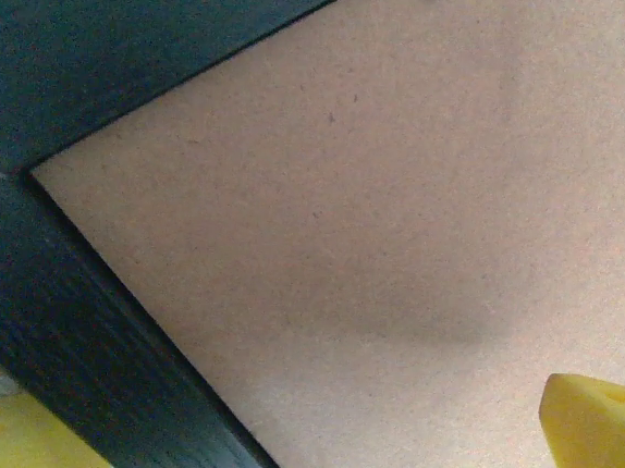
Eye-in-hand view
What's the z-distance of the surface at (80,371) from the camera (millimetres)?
Approx. 82 mm
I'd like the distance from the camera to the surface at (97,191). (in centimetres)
Approx. 7.4 cm
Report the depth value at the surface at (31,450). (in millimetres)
Approx. 69 mm
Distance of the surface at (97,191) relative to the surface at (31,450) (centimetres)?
Approx. 4.3 cm
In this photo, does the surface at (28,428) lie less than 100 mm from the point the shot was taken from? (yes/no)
Yes
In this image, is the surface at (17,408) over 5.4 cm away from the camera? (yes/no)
Yes
